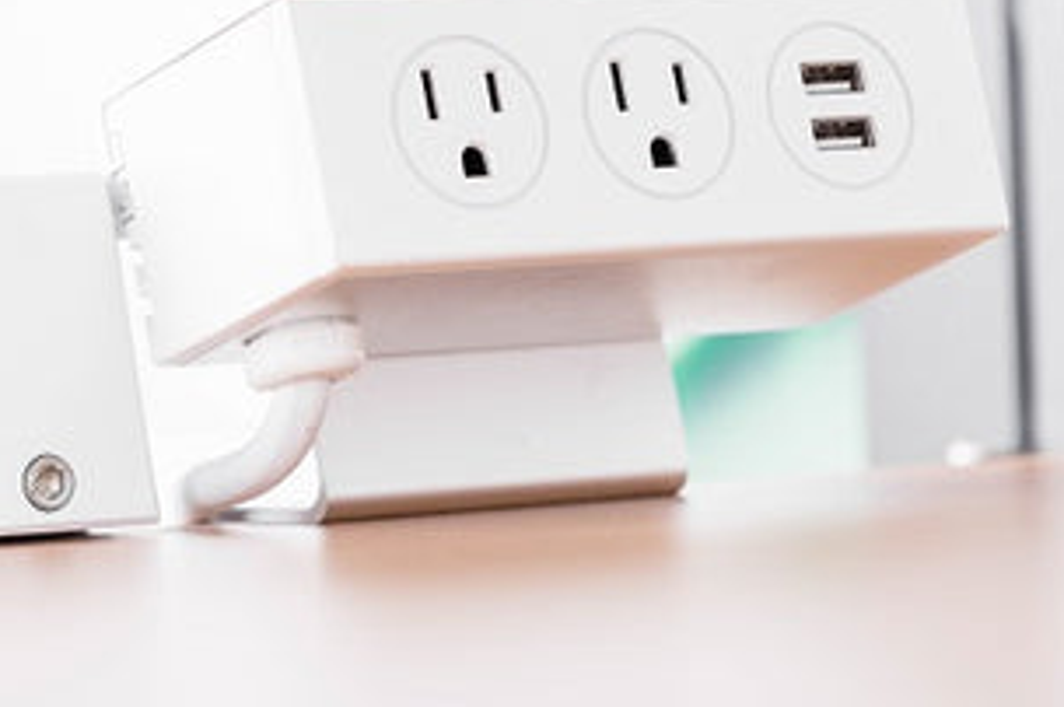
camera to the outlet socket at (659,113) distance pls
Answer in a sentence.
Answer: The camera sees the outlet socket at (659,113) at a depth of 927 millimeters.
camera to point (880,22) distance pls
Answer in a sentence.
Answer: The camera sees point (880,22) at a depth of 956 millimeters.
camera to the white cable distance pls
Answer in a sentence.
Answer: The camera sees the white cable at a depth of 936 millimeters.
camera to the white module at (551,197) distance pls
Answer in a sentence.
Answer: The camera sees the white module at (551,197) at a depth of 910 millimeters.
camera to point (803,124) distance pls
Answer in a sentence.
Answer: The camera sees point (803,124) at a depth of 939 millimeters.
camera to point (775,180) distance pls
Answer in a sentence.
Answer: The camera sees point (775,180) at a depth of 933 millimeters.
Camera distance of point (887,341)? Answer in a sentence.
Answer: Point (887,341) has a depth from the camera of 1388 millimeters.
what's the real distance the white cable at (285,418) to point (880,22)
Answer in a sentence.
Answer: The white cable at (285,418) and point (880,22) sit about 146 millimeters from each other.
